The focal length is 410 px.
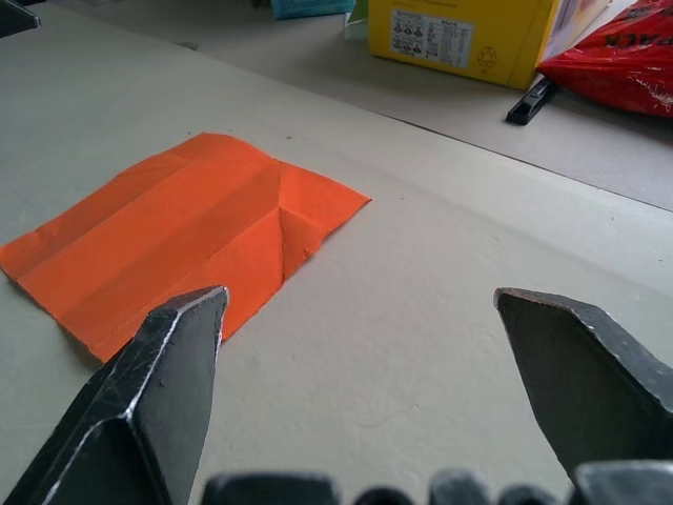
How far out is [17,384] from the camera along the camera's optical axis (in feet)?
0.55

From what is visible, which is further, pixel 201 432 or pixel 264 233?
pixel 264 233

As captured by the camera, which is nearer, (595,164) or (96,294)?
(96,294)

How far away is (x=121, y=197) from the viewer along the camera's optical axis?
24.6 centimetres

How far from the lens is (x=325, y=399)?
14.9 centimetres

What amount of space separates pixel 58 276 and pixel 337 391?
0.508 feet

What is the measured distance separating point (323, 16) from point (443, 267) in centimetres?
39.6

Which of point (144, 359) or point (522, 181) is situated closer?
point (144, 359)

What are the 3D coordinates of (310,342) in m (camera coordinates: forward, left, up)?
(0.167, 0.011, -0.037)

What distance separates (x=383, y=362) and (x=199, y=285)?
0.09 meters

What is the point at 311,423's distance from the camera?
0.14 meters

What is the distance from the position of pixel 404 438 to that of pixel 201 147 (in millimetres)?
226

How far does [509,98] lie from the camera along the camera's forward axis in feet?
0.99

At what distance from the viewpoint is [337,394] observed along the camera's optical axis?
0.15 metres

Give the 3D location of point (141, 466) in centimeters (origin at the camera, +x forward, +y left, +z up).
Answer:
(6.0, 2.9, -3.2)

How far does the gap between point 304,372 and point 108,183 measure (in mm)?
188

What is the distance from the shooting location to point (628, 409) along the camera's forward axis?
62 millimetres

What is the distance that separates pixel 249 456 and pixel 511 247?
0.474ft

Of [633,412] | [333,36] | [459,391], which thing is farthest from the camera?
[333,36]

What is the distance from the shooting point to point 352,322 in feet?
0.56

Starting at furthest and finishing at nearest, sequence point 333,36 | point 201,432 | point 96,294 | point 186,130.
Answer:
1. point 333,36
2. point 186,130
3. point 96,294
4. point 201,432

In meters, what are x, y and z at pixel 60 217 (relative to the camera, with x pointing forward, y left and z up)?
(0.239, 0.163, 0.019)

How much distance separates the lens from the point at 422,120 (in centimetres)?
28.9
